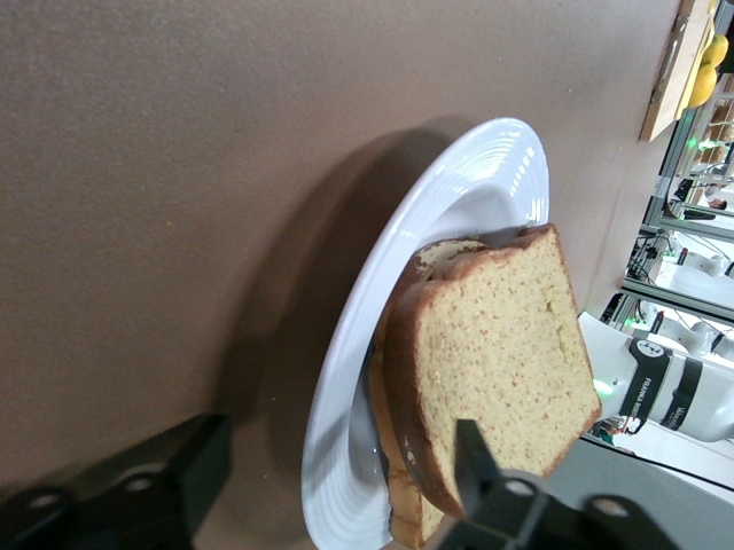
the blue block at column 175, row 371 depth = no blue block visible
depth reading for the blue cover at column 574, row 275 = no blue cover in view
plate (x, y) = column 460, row 194
